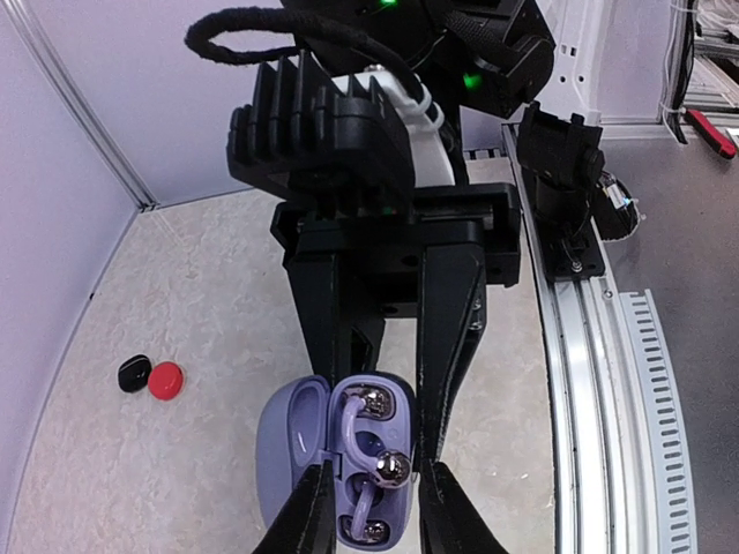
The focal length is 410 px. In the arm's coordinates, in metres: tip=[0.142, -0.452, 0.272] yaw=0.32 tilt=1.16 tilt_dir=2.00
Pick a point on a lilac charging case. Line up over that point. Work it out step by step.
Lilac charging case: at (298, 433)
Spot straight below the gripper: (394, 493)
Error right in the picture ~ -0.026 m
Error up in the picture ~ 0.017 m
Picture right, in the arm's axes = (cos(yaw), sin(yaw)) = (cos(0.32), sin(0.32)) = (0.949, 0.315)
Picture up, in the arm's axes = (-sin(yaw), cos(yaw)) = (-0.315, 0.949)
Move = error right * picture right + error up * picture up = -0.026 * (0.949, 0.315) + 0.017 * (-0.315, 0.949) = (-0.030, 0.008) m
New position = tip + move = (0.142, -0.452) + (-0.030, 0.008) = (0.112, -0.444) m
Distance to move = sqrt((-0.030)**2 + 0.008**2) = 0.031 m
Lined up before moving (within 0.02 m)? 0.031 >= 0.02, so no
